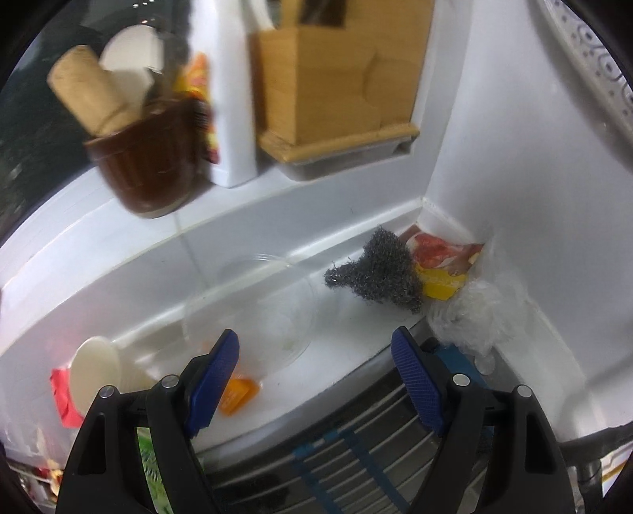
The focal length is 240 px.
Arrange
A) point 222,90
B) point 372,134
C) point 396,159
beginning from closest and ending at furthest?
point 222,90 → point 372,134 → point 396,159

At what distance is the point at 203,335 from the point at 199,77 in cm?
25.4

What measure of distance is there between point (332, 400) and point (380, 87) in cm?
30.2

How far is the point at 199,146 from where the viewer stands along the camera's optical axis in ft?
0.600

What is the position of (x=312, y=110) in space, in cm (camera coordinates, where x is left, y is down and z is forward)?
(0.3, -12.0, 15.7)

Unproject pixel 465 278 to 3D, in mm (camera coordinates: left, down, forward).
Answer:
(-172, 11, 242)

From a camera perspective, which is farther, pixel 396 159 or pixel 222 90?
pixel 396 159

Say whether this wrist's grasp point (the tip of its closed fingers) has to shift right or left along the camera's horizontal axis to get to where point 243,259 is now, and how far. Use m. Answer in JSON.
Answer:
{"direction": "left", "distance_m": 0.074}

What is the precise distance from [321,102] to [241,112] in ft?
0.206

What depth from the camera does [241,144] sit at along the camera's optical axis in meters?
0.178

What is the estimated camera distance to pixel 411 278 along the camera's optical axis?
243 millimetres

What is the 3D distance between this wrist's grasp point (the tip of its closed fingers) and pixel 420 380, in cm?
6.4

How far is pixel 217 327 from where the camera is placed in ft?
0.833

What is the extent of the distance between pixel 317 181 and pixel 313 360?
179 mm

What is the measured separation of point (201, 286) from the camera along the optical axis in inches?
9.03

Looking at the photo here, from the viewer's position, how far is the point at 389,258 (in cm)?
26.7

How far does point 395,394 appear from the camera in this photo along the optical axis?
0.822ft

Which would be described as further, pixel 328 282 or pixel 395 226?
pixel 395 226

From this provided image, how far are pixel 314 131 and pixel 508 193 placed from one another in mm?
254

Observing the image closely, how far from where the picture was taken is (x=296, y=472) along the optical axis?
0.219m

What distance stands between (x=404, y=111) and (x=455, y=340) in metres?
0.260

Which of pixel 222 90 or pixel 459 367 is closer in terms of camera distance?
pixel 222 90

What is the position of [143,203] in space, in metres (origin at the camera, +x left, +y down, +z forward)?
(0.147, -0.056, 0.164)

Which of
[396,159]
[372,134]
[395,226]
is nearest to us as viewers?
[372,134]

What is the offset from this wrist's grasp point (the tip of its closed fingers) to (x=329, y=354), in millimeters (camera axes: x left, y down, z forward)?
(-14, 54, 115)

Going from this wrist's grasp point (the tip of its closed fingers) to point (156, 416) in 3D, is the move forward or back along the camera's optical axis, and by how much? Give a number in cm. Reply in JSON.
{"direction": "back", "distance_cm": 7.7}

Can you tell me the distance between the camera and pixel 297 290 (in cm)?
28.9
